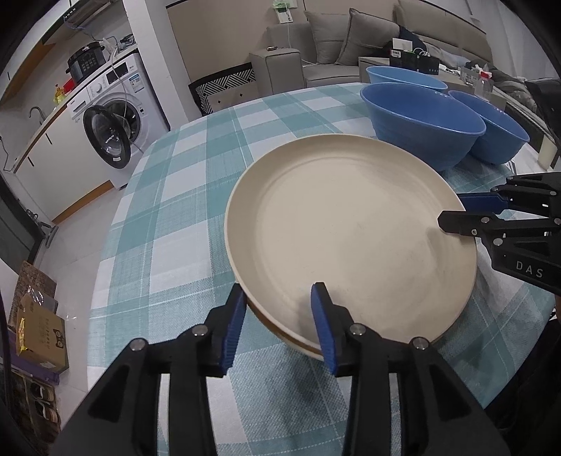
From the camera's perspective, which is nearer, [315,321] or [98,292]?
[315,321]

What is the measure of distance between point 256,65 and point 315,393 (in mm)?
1583

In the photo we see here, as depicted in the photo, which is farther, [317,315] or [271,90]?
[271,90]

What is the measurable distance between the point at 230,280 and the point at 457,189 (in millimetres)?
286

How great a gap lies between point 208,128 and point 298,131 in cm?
22.1

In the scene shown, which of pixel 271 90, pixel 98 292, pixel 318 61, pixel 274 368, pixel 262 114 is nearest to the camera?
pixel 274 368

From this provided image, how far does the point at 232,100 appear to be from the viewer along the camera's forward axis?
154.2 cm

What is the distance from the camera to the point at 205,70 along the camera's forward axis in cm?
129.5

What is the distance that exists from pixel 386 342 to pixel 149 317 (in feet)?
0.657

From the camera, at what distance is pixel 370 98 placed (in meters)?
0.223

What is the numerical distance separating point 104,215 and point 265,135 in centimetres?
149.8

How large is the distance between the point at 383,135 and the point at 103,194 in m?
2.015

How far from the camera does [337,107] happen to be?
38.0 cm

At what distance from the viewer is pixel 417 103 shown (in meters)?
0.232

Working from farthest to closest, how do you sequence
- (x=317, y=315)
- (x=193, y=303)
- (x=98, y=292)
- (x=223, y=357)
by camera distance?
(x=98, y=292) → (x=193, y=303) → (x=317, y=315) → (x=223, y=357)

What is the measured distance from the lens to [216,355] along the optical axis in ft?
0.220

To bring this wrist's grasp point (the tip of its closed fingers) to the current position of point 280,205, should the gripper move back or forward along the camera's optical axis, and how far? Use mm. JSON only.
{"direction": "forward", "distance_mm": 49}

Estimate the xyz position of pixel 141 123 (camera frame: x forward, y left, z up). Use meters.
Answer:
(1.015, 0.864, 0.683)

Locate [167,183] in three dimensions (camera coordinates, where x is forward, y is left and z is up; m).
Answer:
(0.309, 0.181, 0.080)

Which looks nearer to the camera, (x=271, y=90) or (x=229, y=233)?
(x=229, y=233)

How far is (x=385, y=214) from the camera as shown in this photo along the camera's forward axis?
16.8 centimetres

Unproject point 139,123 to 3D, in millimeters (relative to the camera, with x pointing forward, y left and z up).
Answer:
(1009, 872, 685)

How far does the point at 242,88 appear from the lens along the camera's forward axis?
147.6 centimetres

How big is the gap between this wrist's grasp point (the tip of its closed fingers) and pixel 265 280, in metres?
0.015

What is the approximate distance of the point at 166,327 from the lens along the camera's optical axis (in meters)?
0.163

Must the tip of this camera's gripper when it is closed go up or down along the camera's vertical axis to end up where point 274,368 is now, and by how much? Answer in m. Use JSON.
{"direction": "down", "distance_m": 0.062}

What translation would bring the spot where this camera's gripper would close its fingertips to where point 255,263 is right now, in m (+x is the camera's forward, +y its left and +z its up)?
(0.017, 0.016, 0.014)
